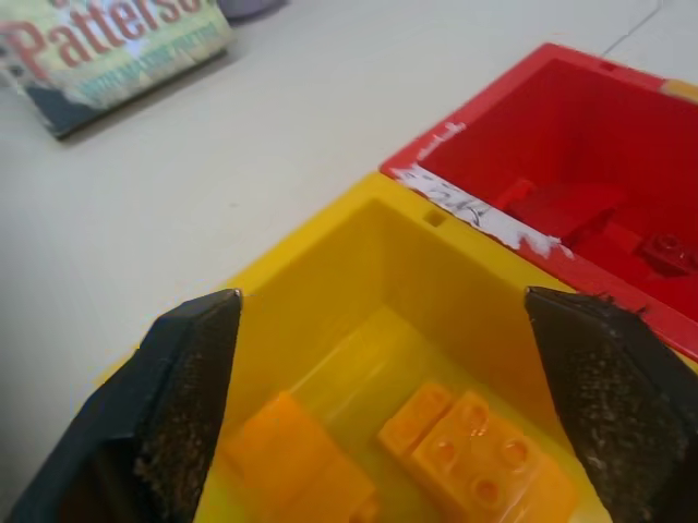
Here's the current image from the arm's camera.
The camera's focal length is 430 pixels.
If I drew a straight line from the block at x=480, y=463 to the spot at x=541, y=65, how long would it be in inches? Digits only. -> 6.9
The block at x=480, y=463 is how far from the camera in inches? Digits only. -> 5.7
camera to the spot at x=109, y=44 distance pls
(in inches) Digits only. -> 13.7
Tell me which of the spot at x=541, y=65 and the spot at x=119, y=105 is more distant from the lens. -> spot at x=119, y=105
